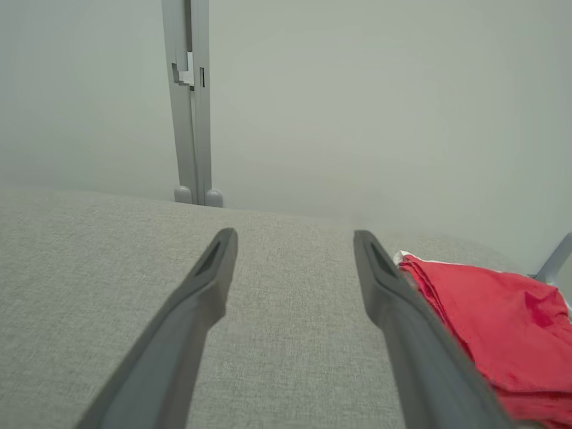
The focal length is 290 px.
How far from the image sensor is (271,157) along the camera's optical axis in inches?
25.81

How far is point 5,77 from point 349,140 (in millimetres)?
725

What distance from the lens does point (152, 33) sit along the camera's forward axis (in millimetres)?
528

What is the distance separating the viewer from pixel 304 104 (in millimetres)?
593

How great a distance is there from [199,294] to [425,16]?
62.8cm

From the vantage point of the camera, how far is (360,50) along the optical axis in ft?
1.770

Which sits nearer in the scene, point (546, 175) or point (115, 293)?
point (115, 293)

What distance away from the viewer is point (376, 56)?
0.543 meters

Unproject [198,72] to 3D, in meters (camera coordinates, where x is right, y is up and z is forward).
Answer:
(-0.171, 0.276, 0.564)

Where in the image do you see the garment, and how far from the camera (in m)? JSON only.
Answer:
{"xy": [510, 333], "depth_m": 0.212}

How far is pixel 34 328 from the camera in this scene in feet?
0.696

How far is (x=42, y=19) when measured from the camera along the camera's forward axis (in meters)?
0.514

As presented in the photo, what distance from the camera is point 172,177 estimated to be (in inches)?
26.86

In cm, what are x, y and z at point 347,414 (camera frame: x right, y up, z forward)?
(4.1, -13.3, 19.4)

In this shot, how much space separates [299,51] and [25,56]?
0.539 m

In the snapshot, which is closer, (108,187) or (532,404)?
(532,404)

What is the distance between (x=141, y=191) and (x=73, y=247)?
442mm

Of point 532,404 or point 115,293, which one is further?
point 115,293
